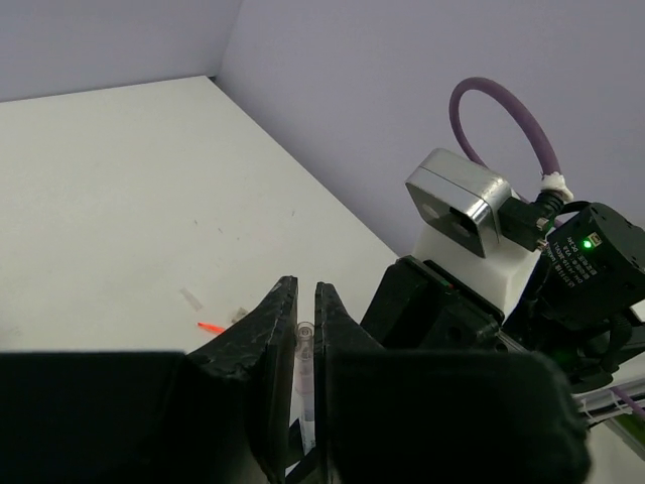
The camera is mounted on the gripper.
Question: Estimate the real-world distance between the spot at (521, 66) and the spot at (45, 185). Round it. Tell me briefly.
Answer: About 27 in, straight-line.

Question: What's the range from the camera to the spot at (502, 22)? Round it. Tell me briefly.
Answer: That's 22 in.

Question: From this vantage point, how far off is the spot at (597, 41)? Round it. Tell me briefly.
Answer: The camera is 20 in from the spot at (597, 41).

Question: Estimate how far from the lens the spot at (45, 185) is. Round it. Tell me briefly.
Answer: Depth: 20 in.

